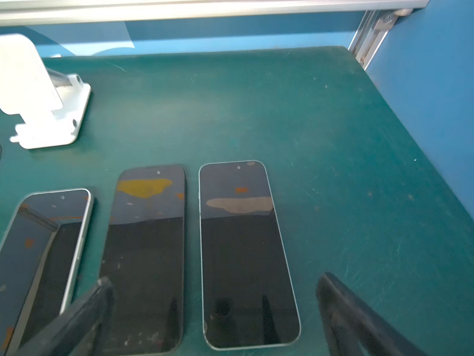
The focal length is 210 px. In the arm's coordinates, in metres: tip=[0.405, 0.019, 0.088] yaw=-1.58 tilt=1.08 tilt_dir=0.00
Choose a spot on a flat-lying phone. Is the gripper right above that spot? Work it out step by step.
Flat-lying phone: at (27, 288)
Going straight down, the gripper lands at: (211, 301)
Gap right in the image ≈ -0.152 m
Gap up in the image ≈ 0.010 m
Image right, in the arm's axes = (cos(yaw), sin(yaw)) = (cos(-1.58), sin(-1.58)) = (-0.009, -1.000)
Image up, in the arm's axes = (-sin(yaw), cos(yaw)) = (1.000, -0.009)
Move = gap right × image right + gap up × image up = -0.152 × (-0.009, -1.000) + 0.010 × (1.000, -0.009) = (0.011, 0.152) m
Target = tip + move = (0.405, 0.019) + (0.011, 0.152) = (0.416, 0.171) m
Distance to move = √(0.011² + 0.152²) = 0.152 m
Lined up (within 0.02 m)? 0.152 ≥ 0.02, so no
